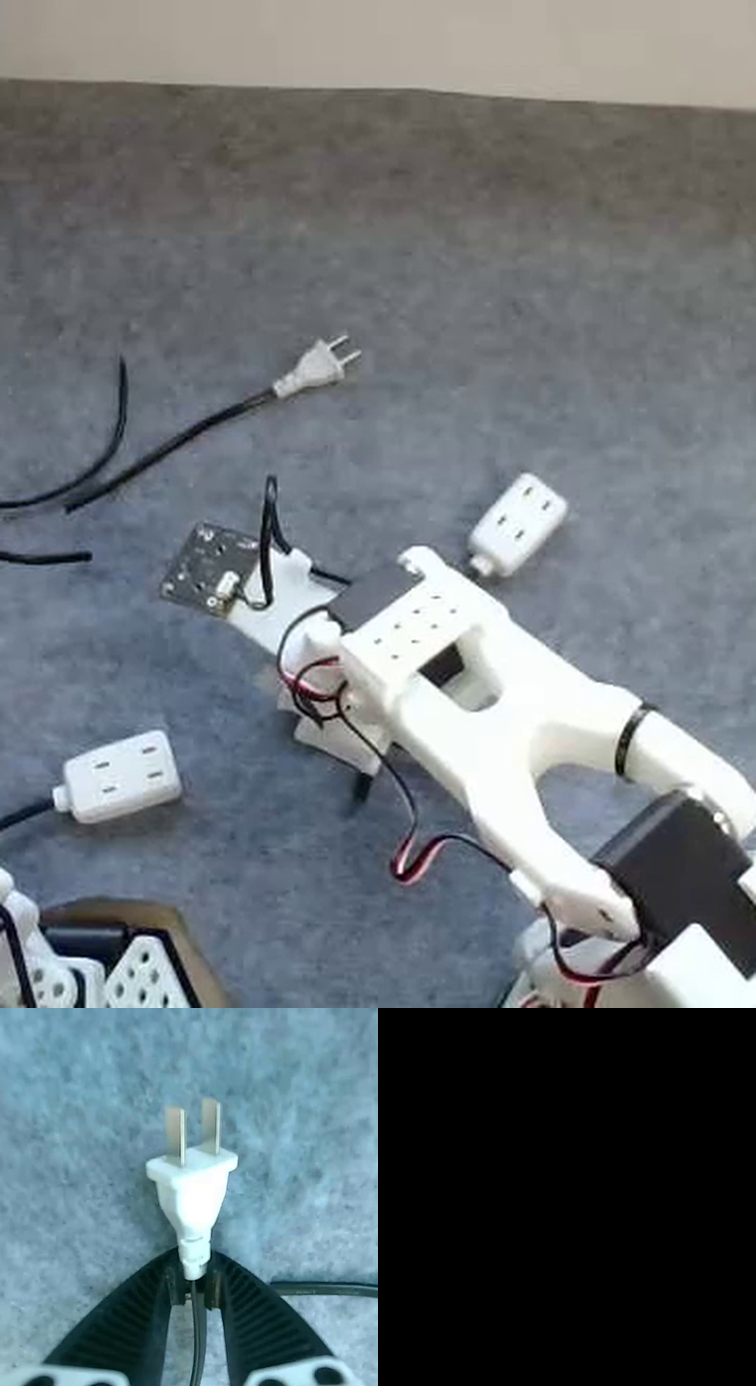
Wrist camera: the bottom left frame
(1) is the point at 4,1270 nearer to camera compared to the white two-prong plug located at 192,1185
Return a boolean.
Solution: false
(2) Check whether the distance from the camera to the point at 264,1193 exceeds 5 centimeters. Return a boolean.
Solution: true
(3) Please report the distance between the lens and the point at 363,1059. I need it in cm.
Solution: 9.1 centimeters
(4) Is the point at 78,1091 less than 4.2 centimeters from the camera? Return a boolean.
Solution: false
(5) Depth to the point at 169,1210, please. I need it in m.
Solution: 0.096 meters
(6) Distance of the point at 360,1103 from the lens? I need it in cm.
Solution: 9.5 centimeters
